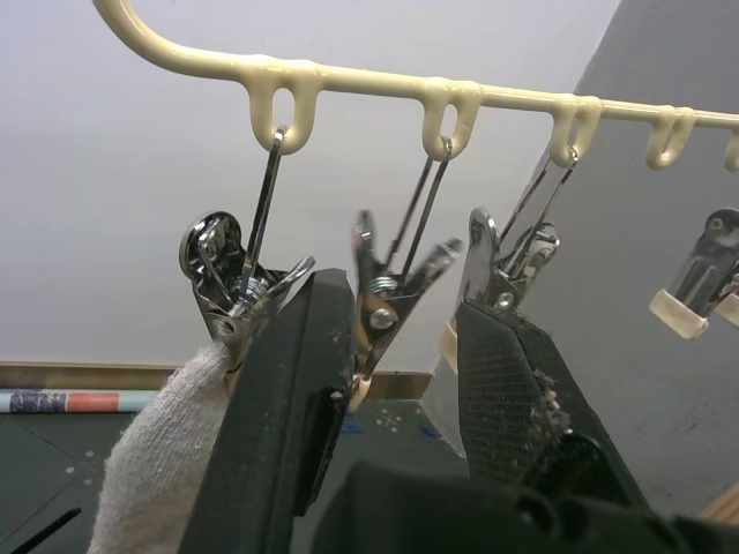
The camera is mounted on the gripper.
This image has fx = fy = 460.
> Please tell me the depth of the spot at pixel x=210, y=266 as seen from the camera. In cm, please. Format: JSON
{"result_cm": 12.3}
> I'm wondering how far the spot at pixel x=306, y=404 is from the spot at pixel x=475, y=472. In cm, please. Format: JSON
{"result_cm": 3.6}
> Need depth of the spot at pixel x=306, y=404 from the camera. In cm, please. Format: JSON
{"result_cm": 6.3}
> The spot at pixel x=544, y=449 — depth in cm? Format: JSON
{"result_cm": 6.4}
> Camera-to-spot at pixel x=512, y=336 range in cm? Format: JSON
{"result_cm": 7.9}
